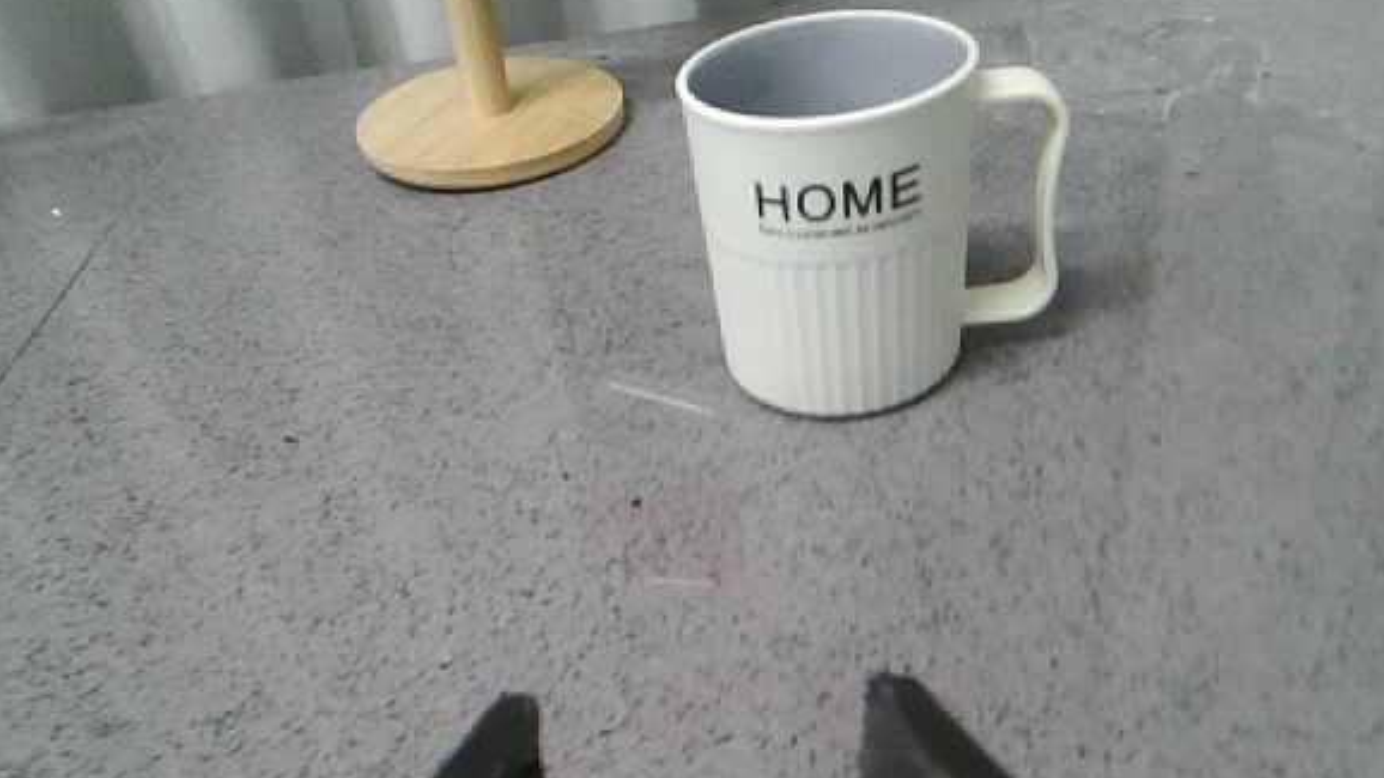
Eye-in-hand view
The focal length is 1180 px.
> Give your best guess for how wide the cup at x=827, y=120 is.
It measures about 10.2 cm.
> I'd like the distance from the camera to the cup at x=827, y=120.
29.8 cm, roughly.
